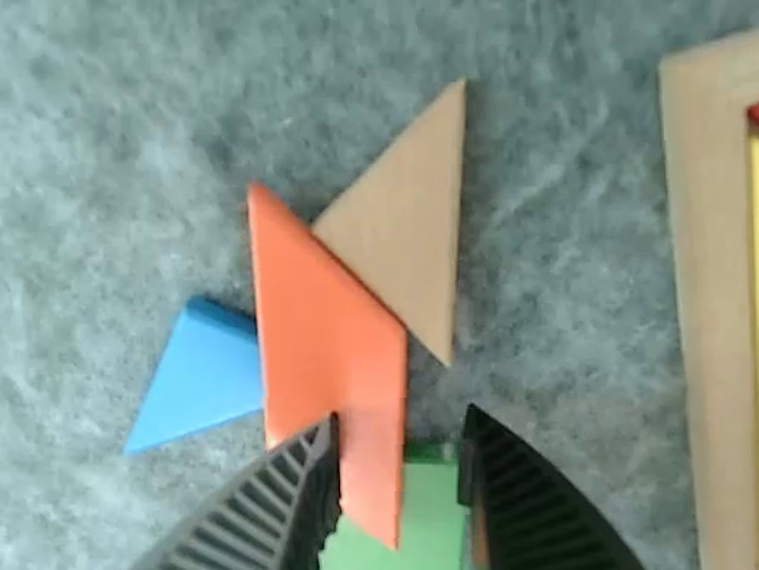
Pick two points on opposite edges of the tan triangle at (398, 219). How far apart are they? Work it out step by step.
Real size ≈ 2.2 cm
Opposite edges: (320, 215), (459, 223)
Apparent size = sqrt((459 - 320)^2 + (223 - 215)^2) = 139 px
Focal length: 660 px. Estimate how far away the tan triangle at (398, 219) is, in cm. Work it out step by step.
Depth = focal length * real size / apparent size = 660 * 2.2 / 139 = 10.4 cm
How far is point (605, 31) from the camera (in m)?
0.101
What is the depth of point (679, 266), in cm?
11.7
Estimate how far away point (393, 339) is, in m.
0.114
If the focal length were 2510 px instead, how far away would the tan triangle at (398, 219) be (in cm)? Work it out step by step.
Depth = focal length * real size / apparent size = 2510 * 2.2 / 139 = 39.7 cm
